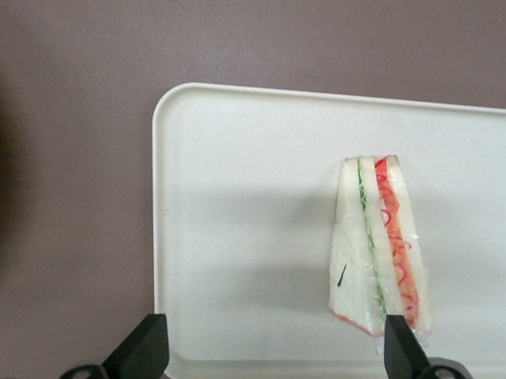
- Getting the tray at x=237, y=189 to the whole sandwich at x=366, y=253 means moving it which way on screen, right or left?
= right
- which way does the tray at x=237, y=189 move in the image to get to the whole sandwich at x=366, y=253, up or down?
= down
